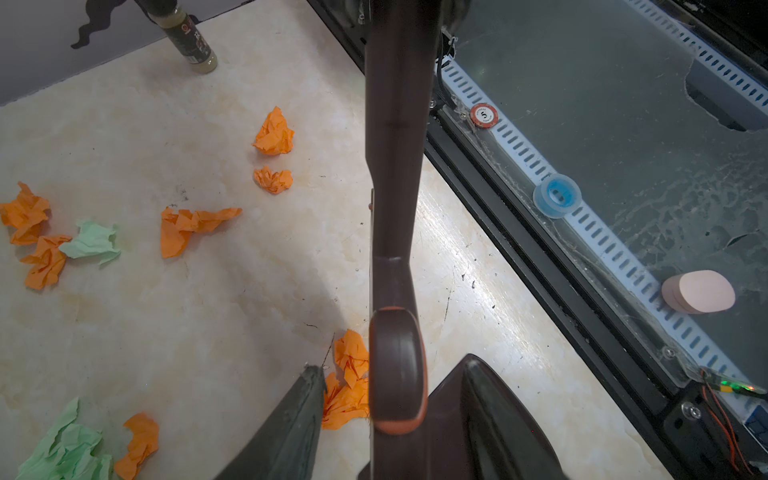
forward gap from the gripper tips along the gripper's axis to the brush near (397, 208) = 3 cm.
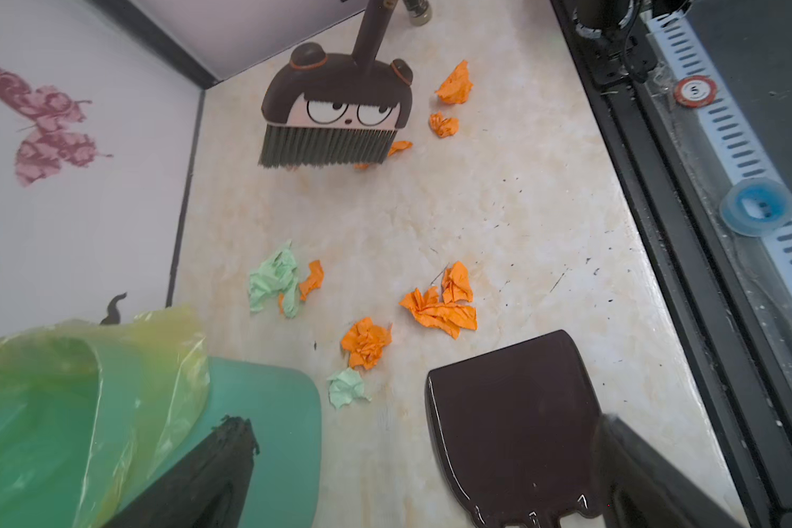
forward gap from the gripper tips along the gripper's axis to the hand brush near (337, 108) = 29 cm.
